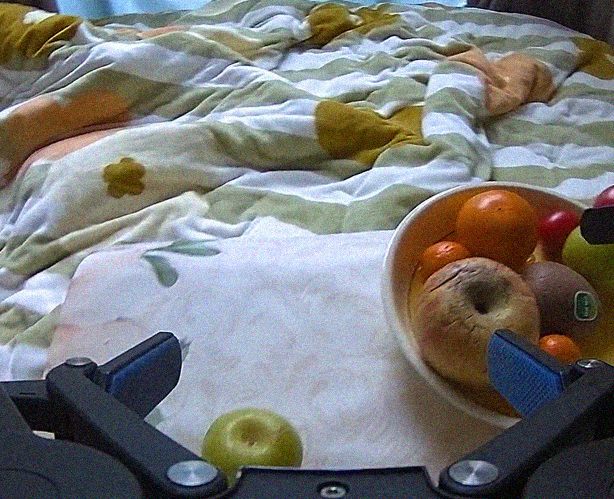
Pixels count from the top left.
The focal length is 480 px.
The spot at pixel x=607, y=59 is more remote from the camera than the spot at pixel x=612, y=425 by 32.9 in.
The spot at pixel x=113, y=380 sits 4.2 in from the camera.
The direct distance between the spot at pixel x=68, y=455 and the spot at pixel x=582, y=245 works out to 12.2 in.
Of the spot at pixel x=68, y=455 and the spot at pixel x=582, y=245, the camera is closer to the spot at pixel x=68, y=455.
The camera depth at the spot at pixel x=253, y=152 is 27.6 in.
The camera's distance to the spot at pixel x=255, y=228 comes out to 24.0 in.
